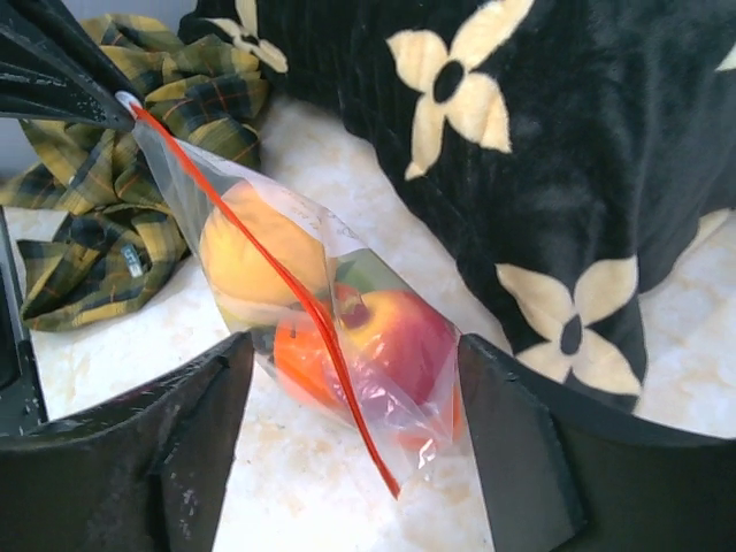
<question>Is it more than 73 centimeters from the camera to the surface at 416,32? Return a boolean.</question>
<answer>False</answer>
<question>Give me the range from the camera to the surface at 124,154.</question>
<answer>0.480 meters</answer>
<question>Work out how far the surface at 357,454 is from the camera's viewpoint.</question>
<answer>0.364 meters</answer>
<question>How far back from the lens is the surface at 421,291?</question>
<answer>0.432 meters</answer>
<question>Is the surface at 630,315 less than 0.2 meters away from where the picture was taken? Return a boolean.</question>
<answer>False</answer>
